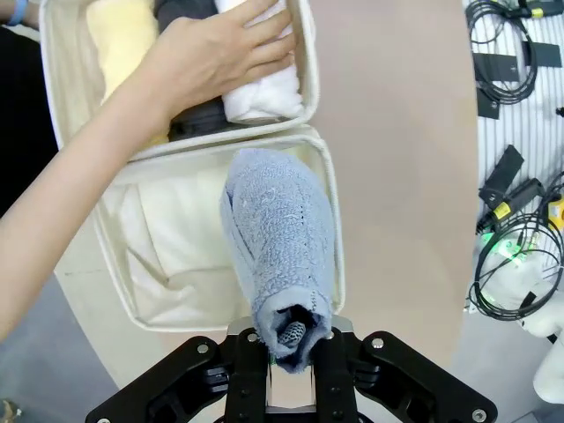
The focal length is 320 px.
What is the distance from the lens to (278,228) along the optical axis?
0.135 meters

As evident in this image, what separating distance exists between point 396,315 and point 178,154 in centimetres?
46.5

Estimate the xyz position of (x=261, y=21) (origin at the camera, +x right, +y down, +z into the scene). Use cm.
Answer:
(-2.0, -19.4, 27.9)

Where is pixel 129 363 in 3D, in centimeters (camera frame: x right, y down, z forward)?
(-94.9, 93.2, 170.6)

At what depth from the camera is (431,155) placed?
17.55 inches

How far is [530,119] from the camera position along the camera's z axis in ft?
1.869

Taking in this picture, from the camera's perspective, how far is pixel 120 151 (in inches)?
9.58

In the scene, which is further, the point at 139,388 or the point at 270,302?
the point at 270,302

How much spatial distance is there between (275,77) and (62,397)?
2.917m

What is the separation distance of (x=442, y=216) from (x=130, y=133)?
465 mm

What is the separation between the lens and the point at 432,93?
414 millimetres

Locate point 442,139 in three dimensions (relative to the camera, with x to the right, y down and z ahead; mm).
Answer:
(249, -116, 438)

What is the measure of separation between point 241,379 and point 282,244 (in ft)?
0.181

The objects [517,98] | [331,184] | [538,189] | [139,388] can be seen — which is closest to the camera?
[139,388]

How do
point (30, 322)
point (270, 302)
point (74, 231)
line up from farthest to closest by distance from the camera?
point (30, 322) > point (74, 231) > point (270, 302)

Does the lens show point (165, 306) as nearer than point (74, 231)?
No

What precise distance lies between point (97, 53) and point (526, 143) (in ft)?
2.862

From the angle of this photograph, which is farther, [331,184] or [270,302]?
[331,184]

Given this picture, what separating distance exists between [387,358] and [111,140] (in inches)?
9.83

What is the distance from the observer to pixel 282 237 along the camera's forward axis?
129 mm

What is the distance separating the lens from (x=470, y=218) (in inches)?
19.10

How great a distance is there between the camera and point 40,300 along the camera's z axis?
5.084ft

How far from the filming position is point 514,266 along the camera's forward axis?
595 millimetres
